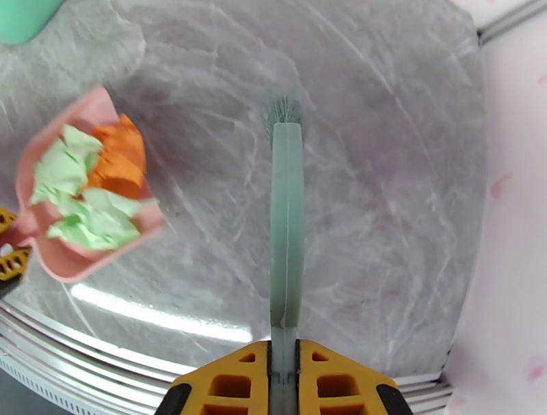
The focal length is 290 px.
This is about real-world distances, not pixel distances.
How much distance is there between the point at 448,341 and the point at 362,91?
1.312 ft

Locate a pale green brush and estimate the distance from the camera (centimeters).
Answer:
[285, 219], 7.9 centimeters

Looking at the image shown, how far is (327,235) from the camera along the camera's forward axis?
326 mm

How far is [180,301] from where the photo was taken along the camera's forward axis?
296mm

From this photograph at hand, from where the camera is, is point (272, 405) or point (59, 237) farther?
point (59, 237)

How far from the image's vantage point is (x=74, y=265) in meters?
0.205

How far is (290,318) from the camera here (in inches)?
3.09

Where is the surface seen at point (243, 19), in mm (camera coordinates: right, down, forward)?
(-48, -243, 308)

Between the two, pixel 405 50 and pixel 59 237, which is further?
pixel 405 50

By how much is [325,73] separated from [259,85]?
0.085 m

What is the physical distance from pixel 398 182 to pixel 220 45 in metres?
0.280

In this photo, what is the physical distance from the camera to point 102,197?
7.23 inches

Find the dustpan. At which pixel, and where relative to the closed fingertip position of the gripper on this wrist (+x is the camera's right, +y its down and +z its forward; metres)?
(64, 266), offset (-0.197, 0.003, 0.108)

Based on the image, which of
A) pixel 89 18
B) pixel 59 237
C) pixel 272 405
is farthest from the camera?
pixel 89 18

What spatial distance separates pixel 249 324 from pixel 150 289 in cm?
12.0

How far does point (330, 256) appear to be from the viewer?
0.327m

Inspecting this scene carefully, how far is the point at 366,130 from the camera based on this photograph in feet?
1.101

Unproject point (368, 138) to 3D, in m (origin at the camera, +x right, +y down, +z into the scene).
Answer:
(0.106, -0.086, 0.336)

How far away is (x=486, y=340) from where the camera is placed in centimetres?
35.1
